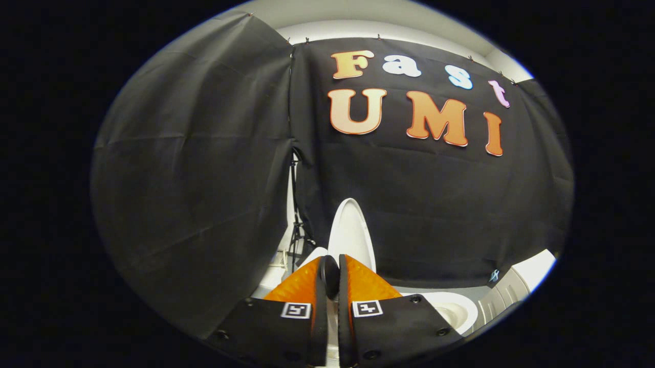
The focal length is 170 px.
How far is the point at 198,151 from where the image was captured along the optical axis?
0.44 meters

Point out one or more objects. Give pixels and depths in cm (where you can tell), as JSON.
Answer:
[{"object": "open toilet bowl", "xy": [453, 309]}, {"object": "black booth wall", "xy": [205, 179], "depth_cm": 48.9}, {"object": "toilet lid", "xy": [350, 230]}]

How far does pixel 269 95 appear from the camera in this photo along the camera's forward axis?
29.72 inches

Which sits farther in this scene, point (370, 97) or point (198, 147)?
point (370, 97)

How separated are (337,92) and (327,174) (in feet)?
2.00

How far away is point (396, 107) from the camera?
2.540 ft

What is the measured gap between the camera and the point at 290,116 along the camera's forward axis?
0.94m

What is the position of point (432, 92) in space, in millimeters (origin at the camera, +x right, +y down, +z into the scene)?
(588, -638, 669)

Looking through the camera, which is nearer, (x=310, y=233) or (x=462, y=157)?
(x=462, y=157)

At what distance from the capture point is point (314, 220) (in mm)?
1249

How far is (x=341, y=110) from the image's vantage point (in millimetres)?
883

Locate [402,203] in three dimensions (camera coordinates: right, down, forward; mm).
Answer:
(422, 114, 927)

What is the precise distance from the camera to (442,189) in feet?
2.69

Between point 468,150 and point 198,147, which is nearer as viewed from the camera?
point 198,147

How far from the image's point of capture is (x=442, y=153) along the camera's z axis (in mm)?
762

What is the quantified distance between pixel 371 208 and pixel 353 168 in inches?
11.91

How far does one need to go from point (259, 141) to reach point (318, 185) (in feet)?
1.75

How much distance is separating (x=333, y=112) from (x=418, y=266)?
141.9cm
